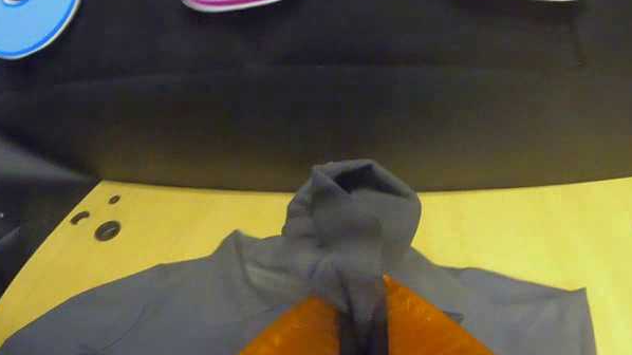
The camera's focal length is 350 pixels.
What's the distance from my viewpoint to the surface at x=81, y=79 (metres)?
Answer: roughly 0.340 metres
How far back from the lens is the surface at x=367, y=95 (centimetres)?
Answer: roughly 32.6 centimetres
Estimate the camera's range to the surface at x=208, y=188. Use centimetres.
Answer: roughly 53.6 centimetres
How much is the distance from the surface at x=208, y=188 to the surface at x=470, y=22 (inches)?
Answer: roughly 18.1 inches
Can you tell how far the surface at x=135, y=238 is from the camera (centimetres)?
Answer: roughly 47.4 centimetres
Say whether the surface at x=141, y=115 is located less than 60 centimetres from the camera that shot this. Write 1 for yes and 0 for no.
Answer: 1
